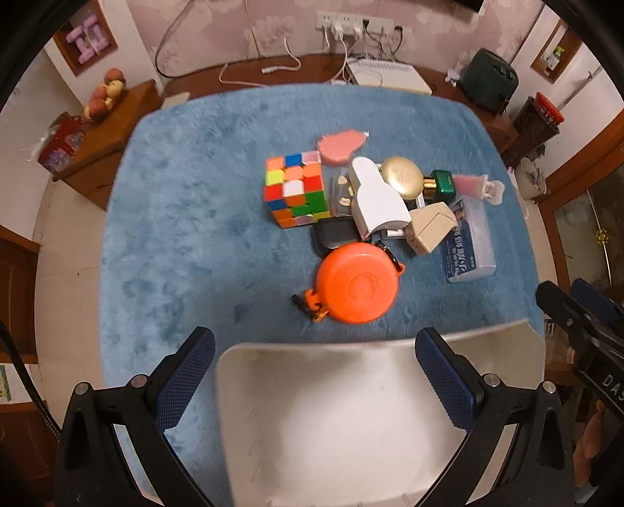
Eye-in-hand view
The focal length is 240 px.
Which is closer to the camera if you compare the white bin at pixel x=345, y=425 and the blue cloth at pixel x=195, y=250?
white bin
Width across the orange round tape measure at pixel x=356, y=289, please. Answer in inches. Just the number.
2.9
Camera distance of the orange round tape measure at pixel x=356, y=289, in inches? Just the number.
8.1
